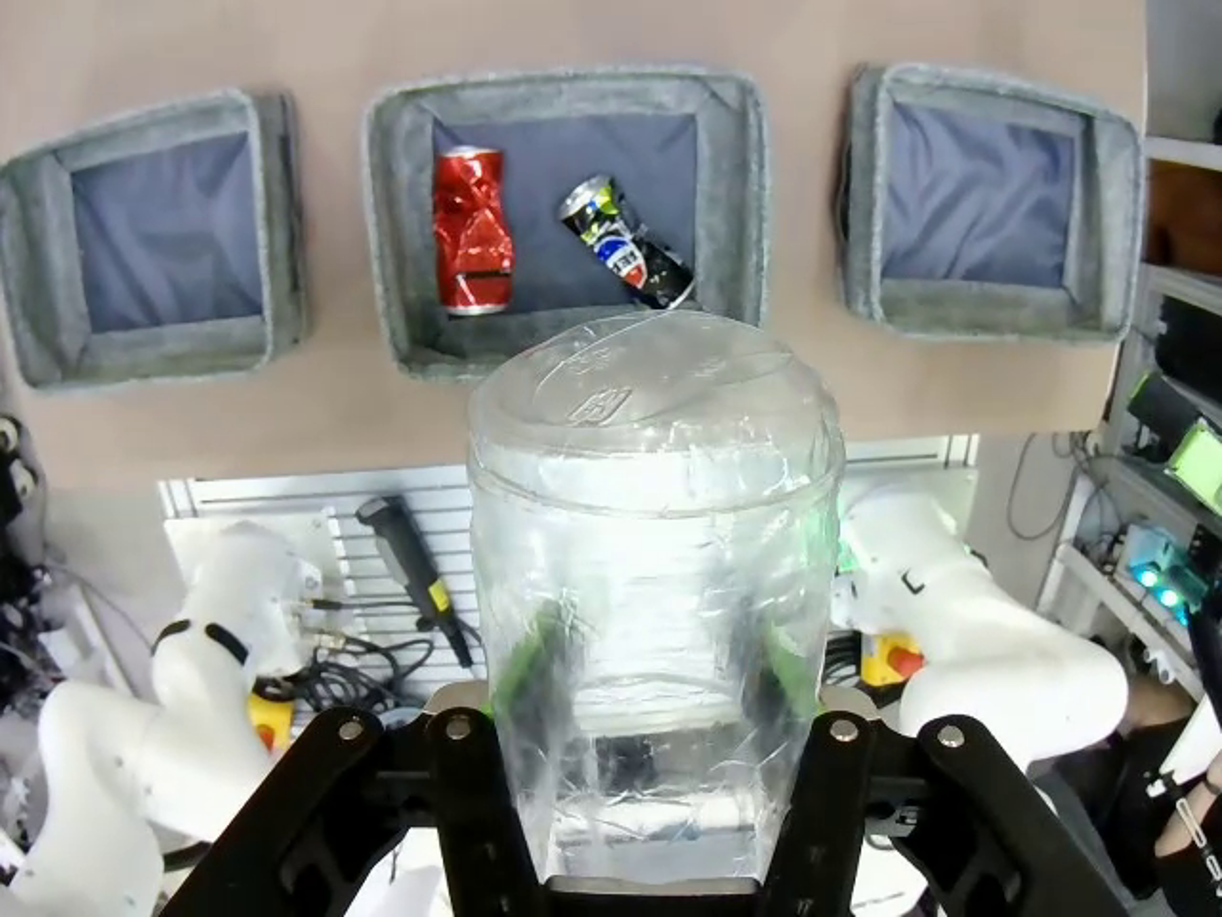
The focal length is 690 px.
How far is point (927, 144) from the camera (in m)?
0.514
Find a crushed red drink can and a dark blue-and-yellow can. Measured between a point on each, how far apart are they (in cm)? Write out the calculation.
Crushed red drink can: pixel (472, 230), depth ≈ 48.9 cm
Dark blue-and-yellow can: pixel (621, 237), depth ≈ 50.1 cm
Difference in the image plane ≈ 11.1 cm
Depth difference = 50.1 - 48.9 = 1.2 cm
Distance = √(difference in the image plane² + depth difference²) = √(11.1² + 1.2²) = 11.2 cm
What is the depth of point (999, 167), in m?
0.524
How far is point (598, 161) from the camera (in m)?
0.509
